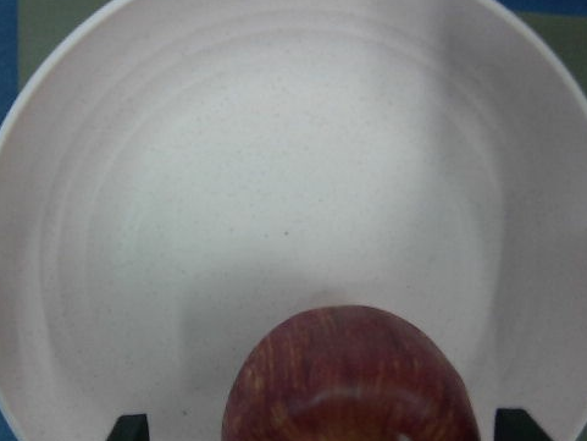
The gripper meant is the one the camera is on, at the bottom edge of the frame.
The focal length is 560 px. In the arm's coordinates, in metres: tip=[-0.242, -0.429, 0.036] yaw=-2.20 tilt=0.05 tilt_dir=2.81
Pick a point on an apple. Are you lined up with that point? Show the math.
Apple: at (349, 419)
Going straight down, the gripper lands at: (316, 425)
Offset right in the picture: about 0.005 m
Offset up in the picture: about 0.017 m
Picture right, in the arm's axes = (cos(yaw), sin(yaw)) = (cos(-2.20), sin(-2.20)) = (-0.589, -0.808)
Picture up, in the arm's axes = (-sin(yaw), cos(yaw)) = (0.808, -0.589)
Move = offset right * picture right + offset up * picture up = 0.005 * (-0.589, -0.808) + 0.017 * (0.808, -0.589) = (0.011, -0.014) m
New position = tip + move = (-0.242, -0.429) + (0.011, -0.014) = (-0.231, -0.443) m
Distance to move = sqrt(0.011^2 + (-0.014)^2) = 0.018 m
Lined up (within 0.02 m)? 0.018 < 0.02, so yes
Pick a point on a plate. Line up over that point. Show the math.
Plate: at (287, 128)
Going straight down, the gripper lands at: (316, 425)
Offset right in the picture: about -0.007 m
Offset up in the picture: about 0.084 m
Picture right, in the arm's axes = (cos(yaw), sin(yaw)) = (cos(-2.20), sin(-2.20)) = (-0.589, -0.808)
Picture up, in the arm's axes = (-sin(yaw), cos(yaw)) = (0.808, -0.589)
Move = offset right * picture right + offset up * picture up = -0.007 * (-0.589, -0.808) + 0.084 * (0.808, -0.589) = (0.072, -0.044) m
New position = tip + move = (-0.242, -0.429) + (0.072, -0.044) = (-0.170, -0.473) m
Distance to move = sqrt(0.072^2 + (-0.044)^2) = 0.084 m
Lined up to begin with (within 0.02 m)? 0.084 >= 0.02, so no
